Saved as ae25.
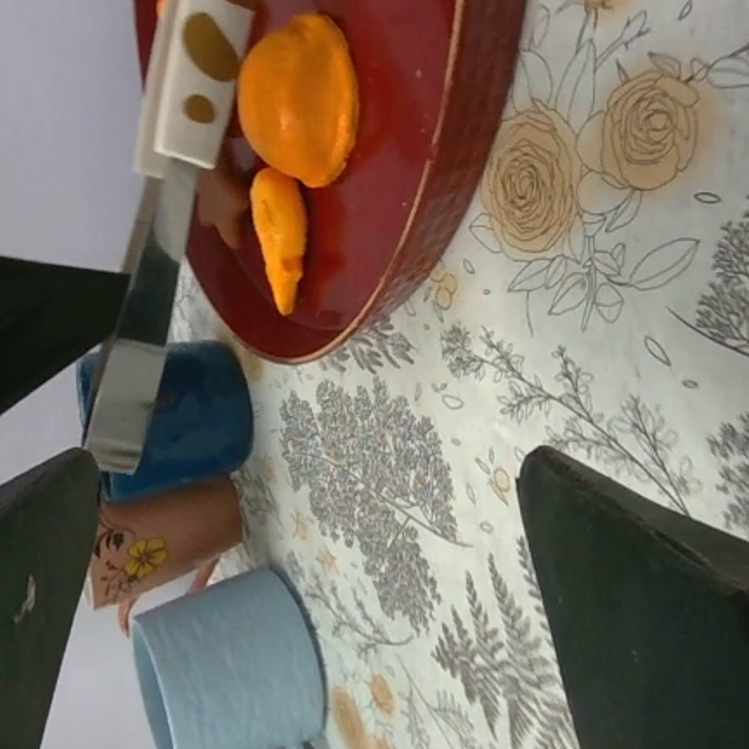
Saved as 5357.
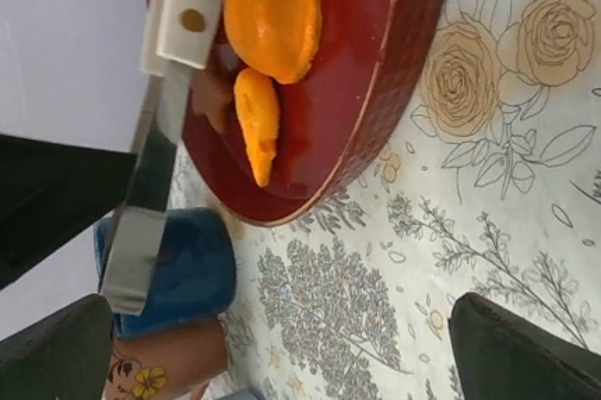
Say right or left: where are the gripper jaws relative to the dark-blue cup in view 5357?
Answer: right
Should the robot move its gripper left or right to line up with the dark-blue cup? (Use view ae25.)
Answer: left
